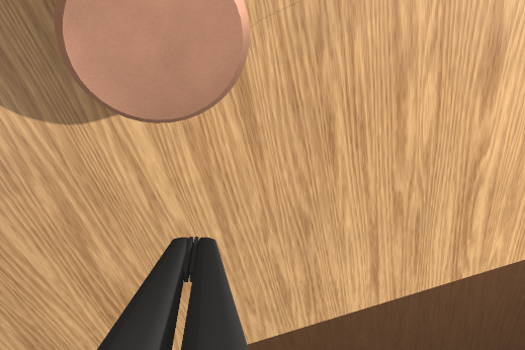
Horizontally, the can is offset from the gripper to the left.
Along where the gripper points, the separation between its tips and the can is forty-six millimetres.
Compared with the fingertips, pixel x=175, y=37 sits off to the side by nine millimetres left.
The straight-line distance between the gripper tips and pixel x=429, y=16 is one hundred eighty-four millimetres.
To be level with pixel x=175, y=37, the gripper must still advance forty-eight millimetres.
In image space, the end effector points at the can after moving up.
